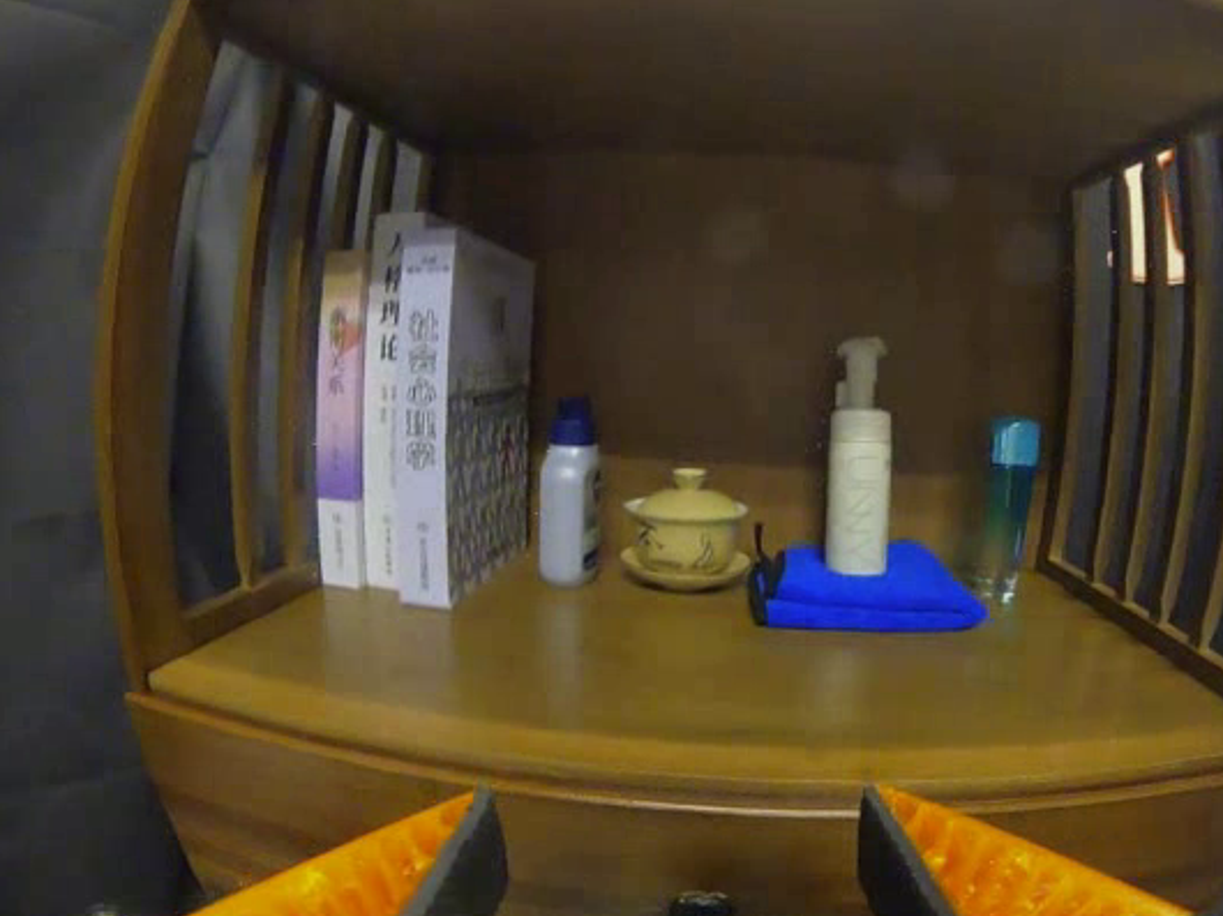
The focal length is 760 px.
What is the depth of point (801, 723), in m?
0.312
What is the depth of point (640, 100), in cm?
42.3
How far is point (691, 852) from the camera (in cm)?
25.3
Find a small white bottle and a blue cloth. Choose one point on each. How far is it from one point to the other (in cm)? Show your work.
Small white bottle: pixel (571, 483), depth ≈ 46.6 cm
Blue cloth: pixel (908, 598), depth ≈ 42.5 cm
Difference across the image ≈ 21.6 cm
Depth difference = 46.6 - 42.5 = 4.1 cm
Distance = √(difference across the image² + depth difference²) = √(21.6² + 4.1²) = 22.0 cm
